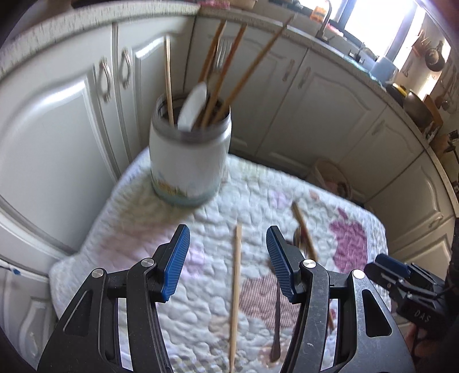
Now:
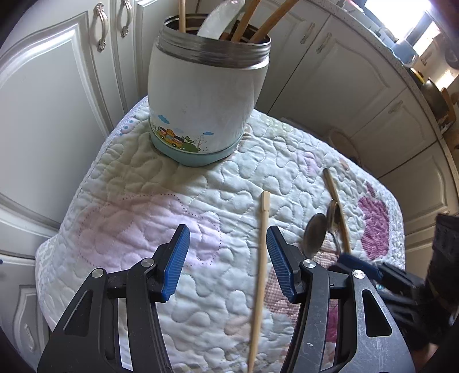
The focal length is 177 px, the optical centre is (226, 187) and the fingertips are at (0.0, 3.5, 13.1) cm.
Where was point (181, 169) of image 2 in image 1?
[175, 209]
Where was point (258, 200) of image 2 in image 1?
[233, 231]
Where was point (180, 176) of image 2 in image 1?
[174, 213]
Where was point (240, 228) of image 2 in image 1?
[219, 251]
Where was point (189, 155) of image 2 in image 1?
[180, 198]
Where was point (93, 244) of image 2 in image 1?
[111, 261]
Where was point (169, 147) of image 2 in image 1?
[166, 193]
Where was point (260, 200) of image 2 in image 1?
[235, 231]
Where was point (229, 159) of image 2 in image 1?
[211, 200]
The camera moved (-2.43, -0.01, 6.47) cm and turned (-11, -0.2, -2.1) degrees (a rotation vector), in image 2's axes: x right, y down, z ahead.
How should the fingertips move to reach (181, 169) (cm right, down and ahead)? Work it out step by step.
Match in image 1: (175, 209)
Lens distortion: small
Without the rotation = (175, 209) rotated by (11, 0.2, 2.1) degrees = (176, 173)
Disparity in x = 176 - 181 = -5 px, too small to triangulate
Estimated depth ~ 17.5 cm
Right of the camera ~ -4.6 cm
Down from the camera ~ -1.8 cm
Offset = (right, down, depth) - fingertips = (-4.6, -1.8, 17.5) - (0.0, 3.5, 13.1) = (-4.6, -5.3, 4.4) cm
Between the fingers? no
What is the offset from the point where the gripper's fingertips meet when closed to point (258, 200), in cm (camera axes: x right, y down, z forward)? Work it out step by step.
Match in image 1: (233, 231)
Lens distortion: small
Without the rotation = (233, 231) rotated by (11, 0.2, 2.1) degrees = (232, 196)
Disparity in x = 232 - 258 = -26 px
Pixels from centre = 232 - 226 = 6 px
Depth = (focal length * move right - pixels from centre * move ahead) / disparity = (177 * (-2.43) - 6 * 6.47) / (-26) = (-430.11 - 38.82) / (-26) = -468.93 / (-26) = 18.0 cm
Right of the camera = (x - centre x) * depth / focal length = (258 - 226) * 18.0 / 177 = 3.3 cm
Down from the camera = (y - centre y) * depth / focal length = (200 - 187) * 18.0 / 177 = 1.3 cm
Offset = (right, down, depth) - fingertips = (3.3, 1.3, 18.0) - (0.0, 3.5, 13.1) = (3.3, -2.2, 4.9) cm
Between the fingers? no
